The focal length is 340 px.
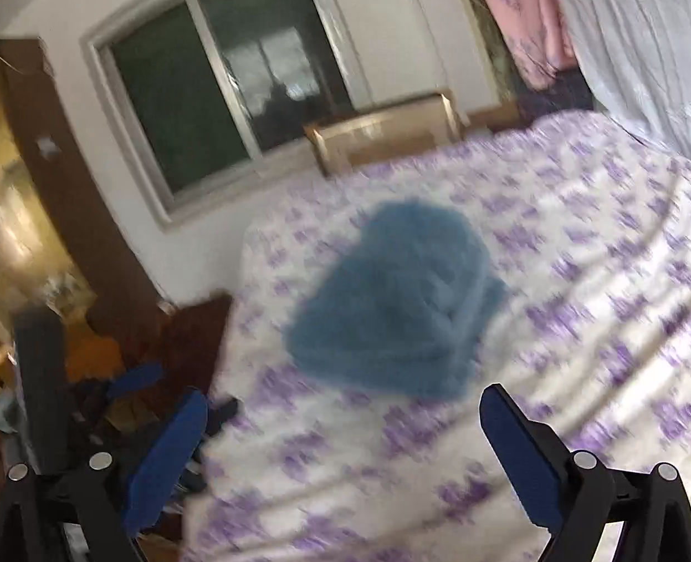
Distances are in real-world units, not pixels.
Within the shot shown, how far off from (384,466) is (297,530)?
8.1cm

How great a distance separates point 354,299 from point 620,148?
0.720 metres

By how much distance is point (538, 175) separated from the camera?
550 millimetres

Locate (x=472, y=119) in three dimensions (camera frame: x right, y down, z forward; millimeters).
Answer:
(576, -737, 1347)

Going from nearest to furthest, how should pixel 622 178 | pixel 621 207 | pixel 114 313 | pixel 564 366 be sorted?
pixel 564 366 < pixel 621 207 < pixel 622 178 < pixel 114 313

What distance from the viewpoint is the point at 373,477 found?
0.217 m

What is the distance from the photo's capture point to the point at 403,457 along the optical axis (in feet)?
0.734

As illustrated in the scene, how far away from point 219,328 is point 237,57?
1.297 meters

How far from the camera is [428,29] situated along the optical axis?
114.8cm

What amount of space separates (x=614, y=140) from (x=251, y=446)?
0.914m

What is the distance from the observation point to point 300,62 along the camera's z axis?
1.343 meters

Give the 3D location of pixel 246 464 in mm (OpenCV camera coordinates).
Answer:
(-86, 158, 257)

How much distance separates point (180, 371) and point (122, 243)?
1251 mm

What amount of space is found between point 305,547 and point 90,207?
1733 mm

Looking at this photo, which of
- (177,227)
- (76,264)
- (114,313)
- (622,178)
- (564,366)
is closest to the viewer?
(564,366)

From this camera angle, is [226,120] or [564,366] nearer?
[564,366]

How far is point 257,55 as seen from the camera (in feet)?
4.268

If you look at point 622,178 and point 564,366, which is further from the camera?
point 622,178

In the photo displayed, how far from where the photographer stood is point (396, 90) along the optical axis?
1329 mm

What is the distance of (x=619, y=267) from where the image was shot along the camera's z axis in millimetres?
300

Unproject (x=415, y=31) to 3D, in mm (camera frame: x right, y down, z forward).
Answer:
(302, -1078, 1161)

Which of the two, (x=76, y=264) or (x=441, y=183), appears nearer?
(x=441, y=183)

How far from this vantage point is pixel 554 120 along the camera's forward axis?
28.44 inches
